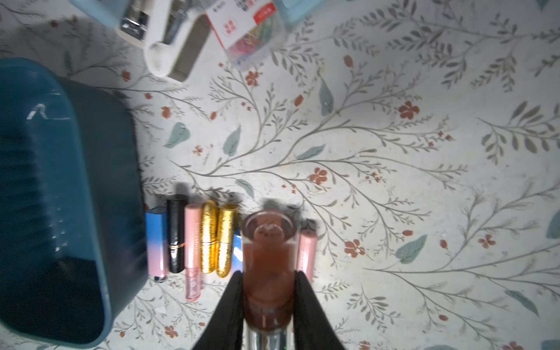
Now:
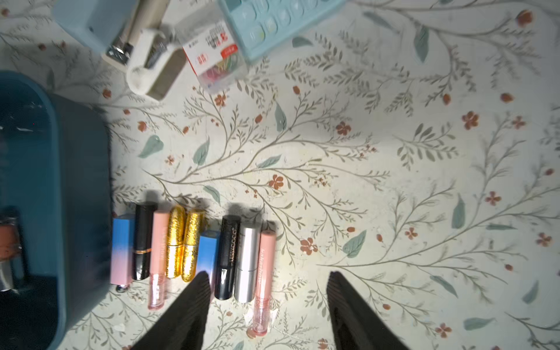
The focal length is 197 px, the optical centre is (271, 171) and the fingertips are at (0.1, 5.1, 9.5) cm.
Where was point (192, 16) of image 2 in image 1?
out of view
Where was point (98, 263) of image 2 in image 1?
[136, 255]
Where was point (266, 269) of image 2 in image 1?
[305, 269]
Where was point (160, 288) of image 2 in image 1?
[196, 280]
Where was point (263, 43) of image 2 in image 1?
out of view
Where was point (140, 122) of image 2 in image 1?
[164, 107]
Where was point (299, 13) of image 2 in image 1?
out of view
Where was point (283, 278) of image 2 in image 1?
[323, 279]
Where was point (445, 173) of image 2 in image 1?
[549, 168]
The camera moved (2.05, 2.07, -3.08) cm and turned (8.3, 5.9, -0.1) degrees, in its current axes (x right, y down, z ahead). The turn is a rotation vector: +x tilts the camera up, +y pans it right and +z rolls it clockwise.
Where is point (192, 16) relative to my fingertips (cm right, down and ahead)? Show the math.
In image 1: out of view, so can't triangulate
Depth ~ 20.1 cm
Right of the camera ~ -8.1 cm
Down from the camera ~ -14.8 cm
From the fingertips = (right, down, depth) - fingertips = (-8.1, -14.8, 20.1) - (0.1, 5.1, 9.5) = (-8.2, -19.9, 10.6) cm
Between the fingers? no
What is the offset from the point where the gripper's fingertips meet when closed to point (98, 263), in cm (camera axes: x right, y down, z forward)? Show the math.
In image 1: (136, 255)
Lens distortion: small
Corrected for the turn = (136, 255) rotated by (-8.3, -5.9, 0.1) degrees = (90, 300)
Parallax in y = 300 - 263 = 37 px
Pixels from centre = 300 - 171 = 129 px
Depth = (focal length * move down - pixels from centre * move ahead) / parallax = (197 * 2.07 - 129 * (-3.08)) / 37 = (407.79 - (-397.32)) / 37 = 805.11 / 37 = 21.8 cm
Right of the camera ~ -19.1 cm
Down from the camera ~ 9.5 cm
From the fingertips = (right, down, depth) - fingertips = (-19.1, 9.5, 21.8) - (0.1, 5.1, 9.5) = (-19.2, 4.4, 12.3) cm
Between the fingers? no
